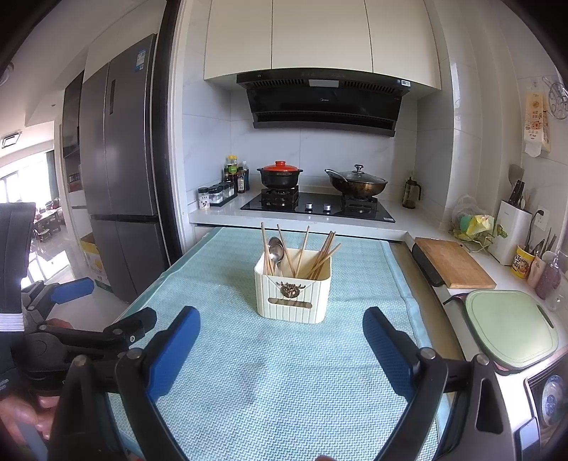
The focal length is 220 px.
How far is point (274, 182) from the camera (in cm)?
114.0
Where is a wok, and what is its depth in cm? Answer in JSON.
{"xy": [357, 182], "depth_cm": 98.1}
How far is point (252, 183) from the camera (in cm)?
150.7
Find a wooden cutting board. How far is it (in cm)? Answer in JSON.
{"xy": [453, 262], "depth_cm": 55.5}
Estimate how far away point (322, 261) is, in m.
0.516
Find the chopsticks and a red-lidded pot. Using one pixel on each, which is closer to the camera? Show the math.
Chopsticks: at (320, 253), depth ≈ 53.9 cm
Red-lidded pot: at (280, 175), depth ≈ 110.9 cm
Compare the depths: 53.9 < 110.9
Closer: chopsticks
